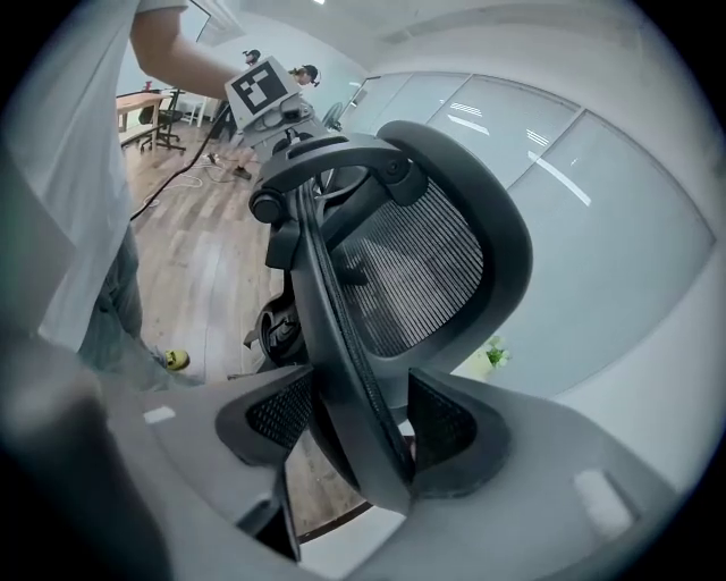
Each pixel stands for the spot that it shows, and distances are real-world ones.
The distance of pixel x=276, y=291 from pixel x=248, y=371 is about 56.0 centimetres.
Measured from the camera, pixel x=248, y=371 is 74.5 centimetres away.
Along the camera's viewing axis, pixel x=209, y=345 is 69.0 centimetres out.
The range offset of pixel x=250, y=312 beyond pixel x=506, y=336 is 21.8 centimetres.
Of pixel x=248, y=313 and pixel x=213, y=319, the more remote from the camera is pixel x=248, y=313.
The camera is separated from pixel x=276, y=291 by 112.8 centimetres.
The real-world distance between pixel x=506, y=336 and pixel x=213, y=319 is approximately 157.5 centimetres.
